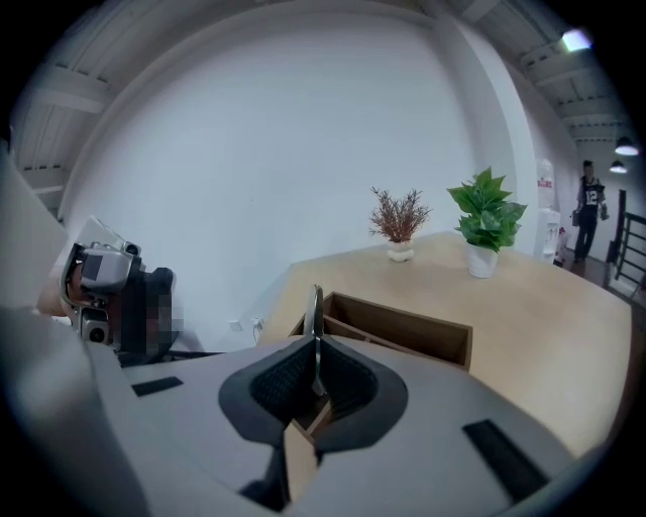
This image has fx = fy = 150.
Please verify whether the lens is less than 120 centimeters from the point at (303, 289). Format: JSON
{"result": true}
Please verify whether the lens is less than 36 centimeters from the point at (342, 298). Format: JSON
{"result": true}
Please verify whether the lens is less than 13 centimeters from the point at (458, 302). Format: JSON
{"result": false}
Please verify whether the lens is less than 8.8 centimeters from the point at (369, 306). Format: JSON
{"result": false}
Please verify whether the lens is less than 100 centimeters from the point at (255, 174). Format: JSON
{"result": true}
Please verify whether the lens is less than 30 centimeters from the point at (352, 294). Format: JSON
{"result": false}
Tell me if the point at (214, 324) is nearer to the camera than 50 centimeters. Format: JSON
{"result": false}
